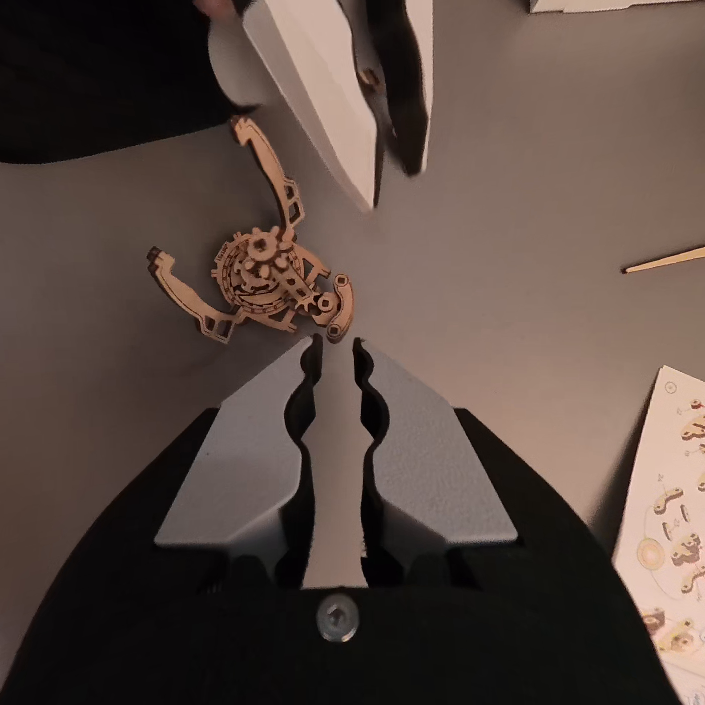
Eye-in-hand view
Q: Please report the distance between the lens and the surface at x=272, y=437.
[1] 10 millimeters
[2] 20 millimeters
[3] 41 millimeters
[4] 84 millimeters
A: [4] 84 millimeters
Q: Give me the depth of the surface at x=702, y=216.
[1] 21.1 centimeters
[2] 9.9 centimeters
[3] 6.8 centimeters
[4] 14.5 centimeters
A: [1] 21.1 centimeters
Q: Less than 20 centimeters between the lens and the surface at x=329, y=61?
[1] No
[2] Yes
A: [2] Yes
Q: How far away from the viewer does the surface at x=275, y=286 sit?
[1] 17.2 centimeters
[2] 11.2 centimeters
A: [1] 17.2 centimeters
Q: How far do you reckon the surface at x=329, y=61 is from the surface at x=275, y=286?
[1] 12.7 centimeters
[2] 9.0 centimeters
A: [2] 9.0 centimeters
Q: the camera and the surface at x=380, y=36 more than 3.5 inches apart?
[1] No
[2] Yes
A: [2] Yes
